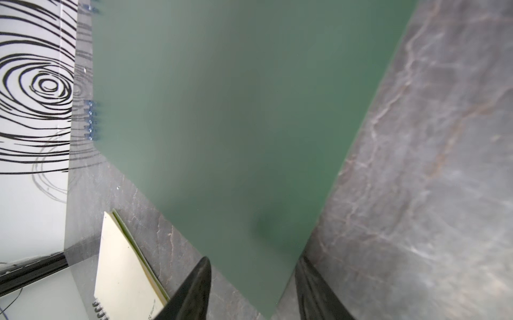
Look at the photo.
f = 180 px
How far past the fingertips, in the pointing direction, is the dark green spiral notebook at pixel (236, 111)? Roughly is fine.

It's 5 centimetres.

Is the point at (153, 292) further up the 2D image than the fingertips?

No.

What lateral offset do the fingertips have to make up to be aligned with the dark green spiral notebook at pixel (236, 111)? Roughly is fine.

About 1 centimetre to the left, I think.

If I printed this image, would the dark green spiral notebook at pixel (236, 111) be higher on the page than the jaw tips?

Yes.

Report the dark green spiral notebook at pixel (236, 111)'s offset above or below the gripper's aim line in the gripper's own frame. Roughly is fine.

About 6 centimetres up.

